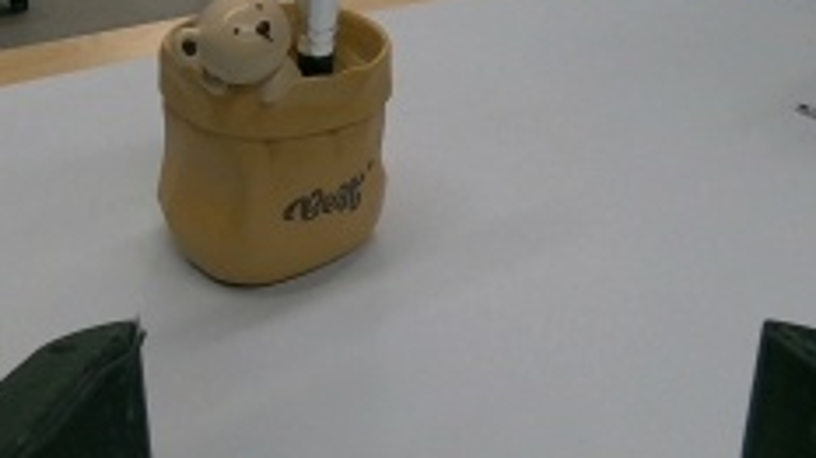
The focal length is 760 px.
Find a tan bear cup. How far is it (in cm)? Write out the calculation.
Pixel: (271, 183)
Opposite edges: (166, 125), (383, 125)
Size in the image = 383 − 166 = 217 px
True size ≈ 7.4 cm
Distance = focal length × true size ÷ size in the image = 760 × 7.4 ÷ 217 = 25.9 cm
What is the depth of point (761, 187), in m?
0.359
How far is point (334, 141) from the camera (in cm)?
25.4
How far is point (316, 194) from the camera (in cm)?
26.1
